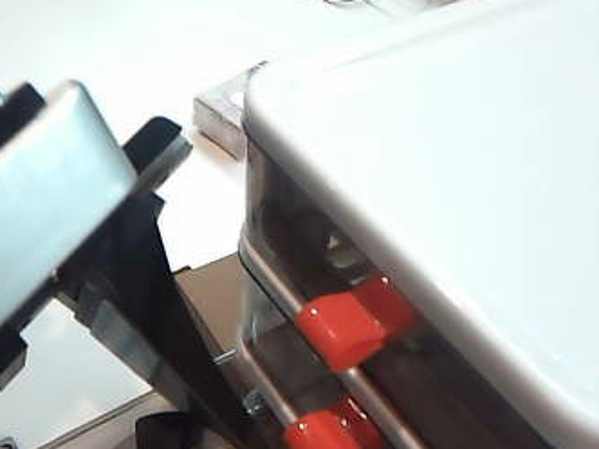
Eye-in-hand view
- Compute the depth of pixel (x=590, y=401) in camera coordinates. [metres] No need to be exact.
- 0.15 metres
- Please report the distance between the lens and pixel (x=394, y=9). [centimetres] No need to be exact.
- 74 centimetres
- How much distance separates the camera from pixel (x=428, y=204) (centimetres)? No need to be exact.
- 18 centimetres
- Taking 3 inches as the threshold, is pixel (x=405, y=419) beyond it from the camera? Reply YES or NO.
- YES
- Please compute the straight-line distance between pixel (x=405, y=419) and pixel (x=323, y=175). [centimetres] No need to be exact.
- 6 centimetres
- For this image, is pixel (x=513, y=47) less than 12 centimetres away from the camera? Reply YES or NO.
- NO
